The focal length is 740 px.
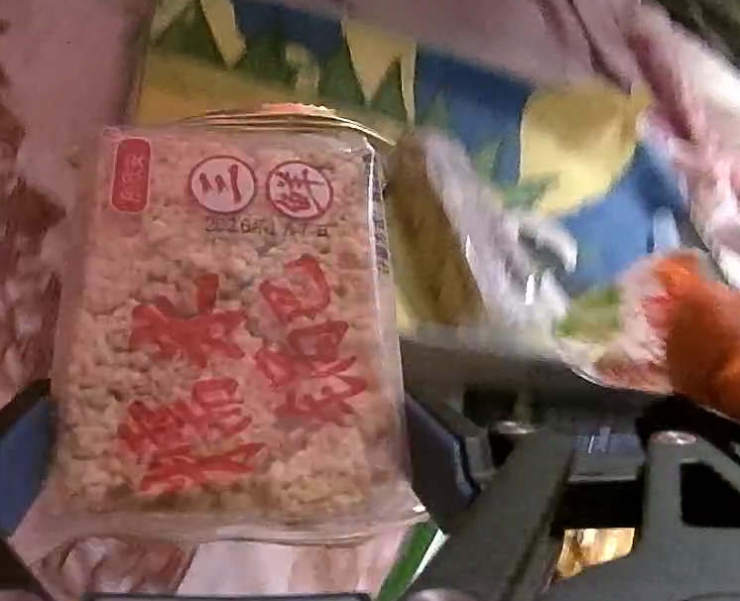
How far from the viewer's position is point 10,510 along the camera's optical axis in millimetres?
103

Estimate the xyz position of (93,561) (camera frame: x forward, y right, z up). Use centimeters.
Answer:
(21.1, -8.3, -8.5)

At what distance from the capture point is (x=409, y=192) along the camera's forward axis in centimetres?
37.1

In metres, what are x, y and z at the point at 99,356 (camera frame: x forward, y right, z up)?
(0.137, -0.052, -0.012)

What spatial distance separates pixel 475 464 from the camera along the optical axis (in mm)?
109

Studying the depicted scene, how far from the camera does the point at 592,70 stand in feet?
2.156

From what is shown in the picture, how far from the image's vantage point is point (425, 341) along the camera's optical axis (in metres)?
0.293

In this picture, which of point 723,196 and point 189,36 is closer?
point 189,36

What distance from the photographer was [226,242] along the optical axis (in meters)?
0.155

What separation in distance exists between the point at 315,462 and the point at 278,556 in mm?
125

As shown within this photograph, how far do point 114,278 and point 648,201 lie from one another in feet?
1.374

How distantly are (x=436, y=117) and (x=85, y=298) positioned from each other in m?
0.355

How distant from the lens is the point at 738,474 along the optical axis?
89 millimetres

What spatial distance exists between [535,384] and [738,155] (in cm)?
41.9

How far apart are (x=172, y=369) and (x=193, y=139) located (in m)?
0.058

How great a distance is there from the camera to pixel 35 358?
23.9 centimetres

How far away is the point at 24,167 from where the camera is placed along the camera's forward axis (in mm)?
283

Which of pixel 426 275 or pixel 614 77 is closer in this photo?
pixel 426 275

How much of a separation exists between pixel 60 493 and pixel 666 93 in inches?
25.67

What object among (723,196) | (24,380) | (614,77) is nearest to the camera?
(24,380)

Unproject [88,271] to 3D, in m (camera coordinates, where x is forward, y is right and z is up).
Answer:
(0.145, -0.058, 0.005)

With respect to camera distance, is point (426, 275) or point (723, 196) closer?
point (426, 275)

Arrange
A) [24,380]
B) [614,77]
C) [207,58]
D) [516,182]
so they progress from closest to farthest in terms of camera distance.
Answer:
1. [24,380]
2. [207,58]
3. [516,182]
4. [614,77]
